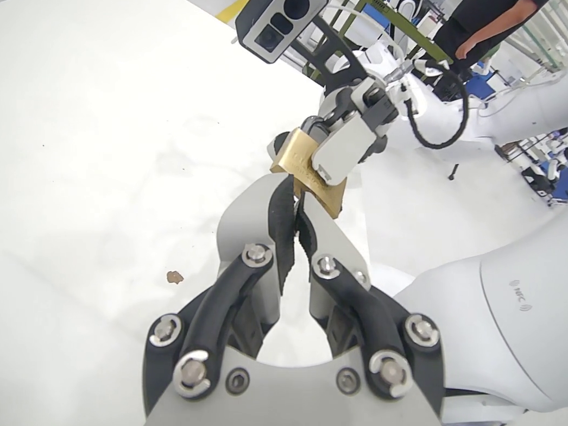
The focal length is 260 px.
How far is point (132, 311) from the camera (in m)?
0.198
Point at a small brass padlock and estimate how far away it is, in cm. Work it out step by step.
Pixel: (298, 160)
Endpoints: (281, 146), (342, 197)
Size in pixels = √((342 − 281)² + (197 − 146)²) = 80 px
Physical size ≈ 4.4 cm
Depth = focal length × physical size ÷ size in pixels = 260 × 4.4 ÷ 80 = 14.3 cm
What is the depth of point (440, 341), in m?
0.070
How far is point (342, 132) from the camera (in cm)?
14.2
